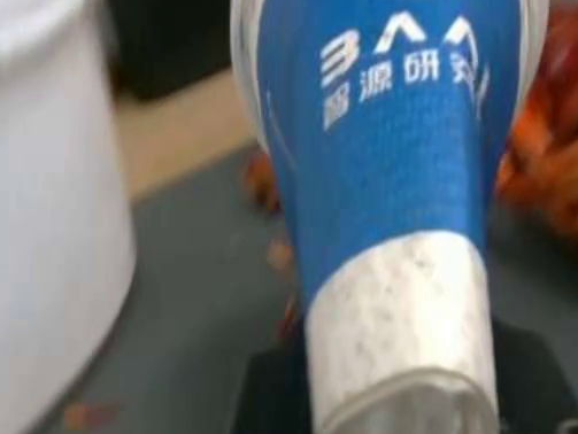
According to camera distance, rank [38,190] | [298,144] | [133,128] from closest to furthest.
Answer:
1. [298,144]
2. [38,190]
3. [133,128]

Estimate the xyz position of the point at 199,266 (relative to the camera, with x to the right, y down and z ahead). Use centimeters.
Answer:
(-3.8, 1.7, 24.5)

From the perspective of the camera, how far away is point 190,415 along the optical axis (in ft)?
0.599

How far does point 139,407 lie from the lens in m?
0.191

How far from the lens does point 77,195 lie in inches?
7.37

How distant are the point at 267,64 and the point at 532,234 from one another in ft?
0.417

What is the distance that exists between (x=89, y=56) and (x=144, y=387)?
0.084 m

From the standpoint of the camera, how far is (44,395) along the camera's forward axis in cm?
18.7

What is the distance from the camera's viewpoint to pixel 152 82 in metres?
0.431

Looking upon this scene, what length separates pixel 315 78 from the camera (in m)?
0.113

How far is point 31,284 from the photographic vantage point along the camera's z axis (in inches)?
6.89

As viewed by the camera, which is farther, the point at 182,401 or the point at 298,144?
the point at 182,401

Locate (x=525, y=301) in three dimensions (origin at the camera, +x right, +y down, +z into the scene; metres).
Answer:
(0.079, 0.021, 0.180)

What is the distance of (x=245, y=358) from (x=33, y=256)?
0.231ft

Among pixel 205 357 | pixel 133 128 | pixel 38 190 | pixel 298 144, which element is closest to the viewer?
pixel 298 144

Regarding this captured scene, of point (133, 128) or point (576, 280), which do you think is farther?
point (133, 128)

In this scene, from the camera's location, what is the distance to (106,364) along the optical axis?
0.212m

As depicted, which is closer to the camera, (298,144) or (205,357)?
(298,144)

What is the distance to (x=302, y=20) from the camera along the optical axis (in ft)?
0.384

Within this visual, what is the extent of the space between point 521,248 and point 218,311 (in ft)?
0.381

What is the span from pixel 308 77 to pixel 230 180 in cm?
19.1

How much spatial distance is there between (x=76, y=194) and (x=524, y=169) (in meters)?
0.154

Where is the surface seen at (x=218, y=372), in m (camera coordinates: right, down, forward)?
(-0.024, 0.041, 0.194)
